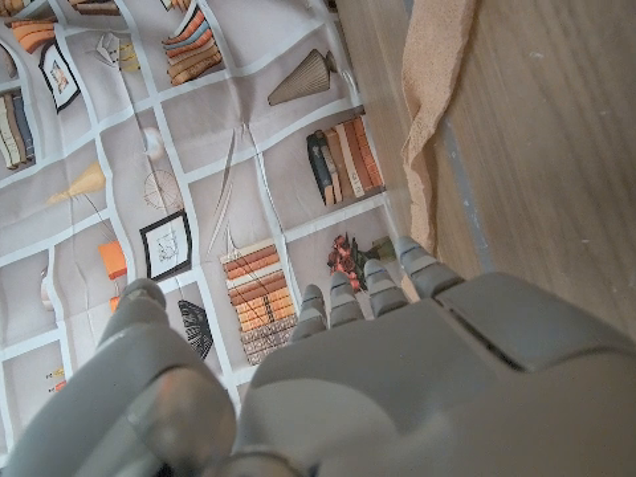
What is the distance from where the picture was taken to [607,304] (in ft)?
0.470

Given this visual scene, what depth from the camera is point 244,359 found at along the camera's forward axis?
1.644 ft

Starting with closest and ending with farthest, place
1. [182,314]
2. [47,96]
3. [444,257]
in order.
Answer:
[444,257] → [182,314] → [47,96]

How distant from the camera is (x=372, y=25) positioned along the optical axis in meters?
0.373

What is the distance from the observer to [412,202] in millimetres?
372

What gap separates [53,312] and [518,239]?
0.740 metres

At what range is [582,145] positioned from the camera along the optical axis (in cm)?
13.6

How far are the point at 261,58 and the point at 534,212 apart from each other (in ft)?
1.805

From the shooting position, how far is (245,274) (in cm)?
51.6

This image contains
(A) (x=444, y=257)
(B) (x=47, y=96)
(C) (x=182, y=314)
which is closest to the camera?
(A) (x=444, y=257)

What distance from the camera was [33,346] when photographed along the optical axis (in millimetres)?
535

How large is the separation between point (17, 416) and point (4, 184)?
0.437 metres

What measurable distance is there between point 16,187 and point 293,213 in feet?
1.975

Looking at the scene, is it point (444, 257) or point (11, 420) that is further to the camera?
point (11, 420)

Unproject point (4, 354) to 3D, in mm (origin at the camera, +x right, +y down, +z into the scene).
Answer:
(-621, 211, 538)

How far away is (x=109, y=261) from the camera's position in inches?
21.31

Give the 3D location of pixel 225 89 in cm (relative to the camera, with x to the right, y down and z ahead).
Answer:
(-17.8, -26.1, 55.8)

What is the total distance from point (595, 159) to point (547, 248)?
5.4 centimetres

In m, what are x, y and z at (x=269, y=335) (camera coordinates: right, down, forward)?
(-0.086, 0.156, 0.504)

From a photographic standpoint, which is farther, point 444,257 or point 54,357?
point 54,357

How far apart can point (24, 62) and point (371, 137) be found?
0.765 metres

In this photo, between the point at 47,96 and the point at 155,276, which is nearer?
the point at 155,276

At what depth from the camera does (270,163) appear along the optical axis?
536 mm
